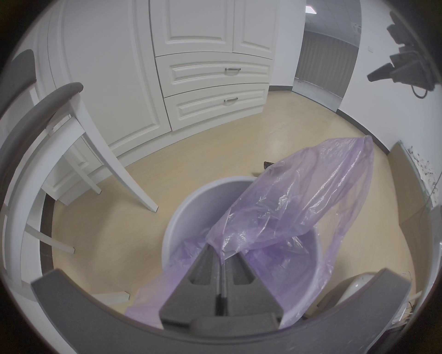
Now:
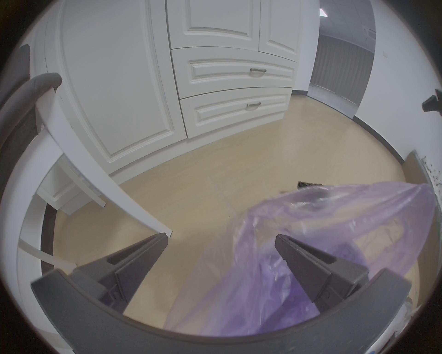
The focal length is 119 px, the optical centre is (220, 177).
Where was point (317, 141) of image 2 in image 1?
[293, 131]
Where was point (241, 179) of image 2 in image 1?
[217, 163]
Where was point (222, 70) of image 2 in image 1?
[199, 71]
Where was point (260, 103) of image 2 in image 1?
[237, 98]
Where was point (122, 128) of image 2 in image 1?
[116, 123]
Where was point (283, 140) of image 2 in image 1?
[259, 131]
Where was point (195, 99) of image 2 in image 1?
[177, 97]
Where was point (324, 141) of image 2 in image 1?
[300, 131]
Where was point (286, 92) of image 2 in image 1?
[262, 87]
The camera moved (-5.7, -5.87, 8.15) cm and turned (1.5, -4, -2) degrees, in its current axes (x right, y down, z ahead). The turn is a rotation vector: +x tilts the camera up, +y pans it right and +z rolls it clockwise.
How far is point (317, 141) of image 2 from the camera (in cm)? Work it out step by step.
Same point in image 1: (293, 131)
Lens distortion: too large to triangulate
Estimated depth ~ 66.2 cm
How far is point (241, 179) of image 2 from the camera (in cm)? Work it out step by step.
Same point in image 1: (217, 163)
Lens distortion: small
Corrected for the turn = (217, 163) rotated by (-1.5, 4, 2) degrees = (226, 166)
Disparity in x = 226 - 241 = -15 px
Pixels from centre = 226 - 220 = 6 px
Depth = (focal length * move right - pixels from centre * move ahead) / disparity = (119 * (-5.7) - 6 * 8.15) / (-15) = (-678.3 - 48.9) / (-15) = -727.2 / (-15) = 48.5 cm
